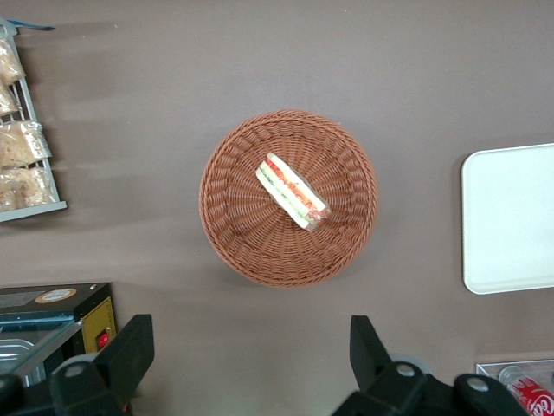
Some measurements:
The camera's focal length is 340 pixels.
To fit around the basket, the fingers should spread two hundred ninety-two millimetres.
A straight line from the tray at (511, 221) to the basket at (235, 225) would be five hundred four millimetres long.
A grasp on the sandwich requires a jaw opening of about fifty-three millimetres.
